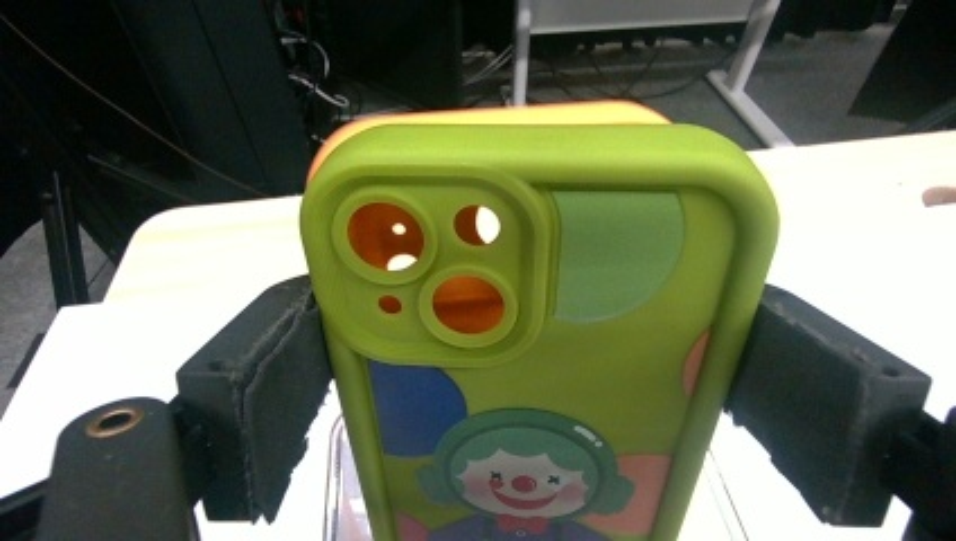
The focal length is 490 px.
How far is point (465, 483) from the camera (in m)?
0.097
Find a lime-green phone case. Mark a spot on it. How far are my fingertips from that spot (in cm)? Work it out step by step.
Where the fingertips would meet: pixel (519, 303), depth ~ 11.4 cm
Lime-green phone case: pixel (540, 255), depth ~ 7.3 cm
Ahead = object depth - fingertip depth = 7.3 - 11.4 = -4.1 cm
Right of the fingertips ~ 0.0 cm
Down from the fingertips ~ -1.0 cm
Straight-line distance = sqrt(ahead**2 + right**2 + down**2) = sqrt((-4.1)**2 + 0.0**2 + (-1.0)**2) = 4.2 cm
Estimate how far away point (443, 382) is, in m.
0.085
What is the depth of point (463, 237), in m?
0.074
